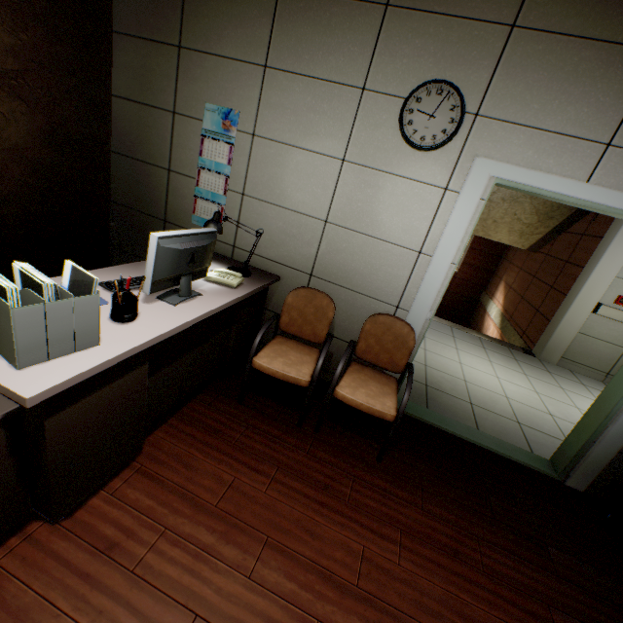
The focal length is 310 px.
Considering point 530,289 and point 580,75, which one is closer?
point 580,75

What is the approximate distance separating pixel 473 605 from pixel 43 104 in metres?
4.44

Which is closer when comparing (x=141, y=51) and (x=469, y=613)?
(x=469, y=613)

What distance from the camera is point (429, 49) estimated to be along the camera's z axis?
2096mm

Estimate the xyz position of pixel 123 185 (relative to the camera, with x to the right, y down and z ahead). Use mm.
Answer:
(-1935, -1295, 3199)

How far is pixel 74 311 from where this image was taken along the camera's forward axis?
1199 millimetres

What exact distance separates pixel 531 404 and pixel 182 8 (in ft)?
17.5

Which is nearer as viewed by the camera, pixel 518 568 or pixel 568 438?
pixel 518 568

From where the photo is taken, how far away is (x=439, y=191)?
232 cm

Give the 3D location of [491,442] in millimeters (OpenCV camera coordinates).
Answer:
(1649, 1202, 2859)

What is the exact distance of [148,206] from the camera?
318 centimetres

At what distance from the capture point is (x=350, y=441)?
96.3 inches

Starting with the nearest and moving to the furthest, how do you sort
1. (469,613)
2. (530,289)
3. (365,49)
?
(469,613)
(365,49)
(530,289)

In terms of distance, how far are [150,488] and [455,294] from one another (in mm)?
10290

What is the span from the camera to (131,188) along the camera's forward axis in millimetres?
3178

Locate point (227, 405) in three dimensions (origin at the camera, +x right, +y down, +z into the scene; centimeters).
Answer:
(-66, 74, 245)

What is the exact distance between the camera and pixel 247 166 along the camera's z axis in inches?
107

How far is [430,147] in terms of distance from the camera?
221cm

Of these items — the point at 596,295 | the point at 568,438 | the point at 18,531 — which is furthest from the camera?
the point at 596,295

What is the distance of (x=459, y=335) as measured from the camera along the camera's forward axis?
17.7 feet

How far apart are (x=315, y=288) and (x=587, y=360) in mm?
5196

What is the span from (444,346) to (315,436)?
10.3ft

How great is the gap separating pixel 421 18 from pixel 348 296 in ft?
6.52
